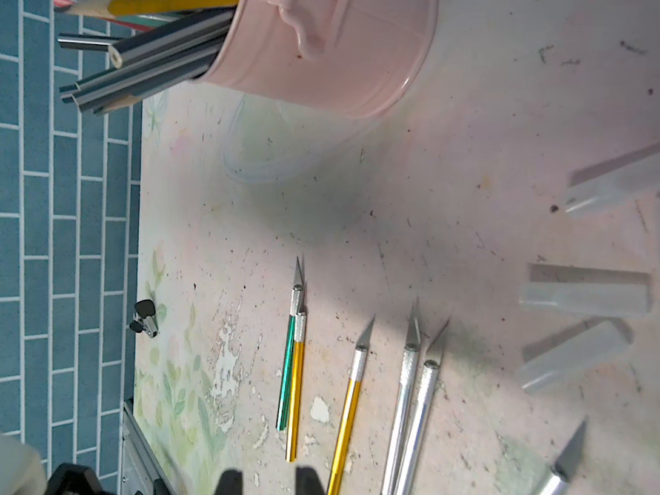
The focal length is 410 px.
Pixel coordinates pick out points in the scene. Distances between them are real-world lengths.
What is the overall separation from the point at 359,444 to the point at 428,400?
0.071 m

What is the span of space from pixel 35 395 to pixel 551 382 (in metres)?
0.748

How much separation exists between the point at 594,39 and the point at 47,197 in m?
0.681

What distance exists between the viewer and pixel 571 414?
0.191 m

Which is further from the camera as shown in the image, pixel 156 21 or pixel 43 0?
pixel 43 0

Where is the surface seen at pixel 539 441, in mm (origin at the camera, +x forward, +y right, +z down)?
(200, 90, 81)

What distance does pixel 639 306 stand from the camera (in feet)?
0.573

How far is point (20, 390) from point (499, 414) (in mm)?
722

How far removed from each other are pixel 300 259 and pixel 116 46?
0.691ft

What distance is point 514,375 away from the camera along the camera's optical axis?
20.8 cm

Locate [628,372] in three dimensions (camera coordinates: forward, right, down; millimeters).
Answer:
(178, 110, 45)

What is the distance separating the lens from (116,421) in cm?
72.3

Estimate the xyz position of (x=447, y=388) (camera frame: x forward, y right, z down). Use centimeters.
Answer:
(23.3, 6.0, 7.0)

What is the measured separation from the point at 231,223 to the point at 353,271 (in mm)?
171

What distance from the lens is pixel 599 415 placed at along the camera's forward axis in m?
0.184

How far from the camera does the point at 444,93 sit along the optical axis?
23.2 cm

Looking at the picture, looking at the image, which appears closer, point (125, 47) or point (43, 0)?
point (125, 47)

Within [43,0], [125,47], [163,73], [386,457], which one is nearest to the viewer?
[125,47]

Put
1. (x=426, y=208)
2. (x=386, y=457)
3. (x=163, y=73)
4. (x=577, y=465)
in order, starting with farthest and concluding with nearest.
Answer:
(x=386, y=457), (x=426, y=208), (x=577, y=465), (x=163, y=73)

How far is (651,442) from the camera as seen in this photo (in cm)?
17.3

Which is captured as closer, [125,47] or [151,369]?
[125,47]

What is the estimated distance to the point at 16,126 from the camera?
54.0 cm

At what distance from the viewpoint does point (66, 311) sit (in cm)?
62.8
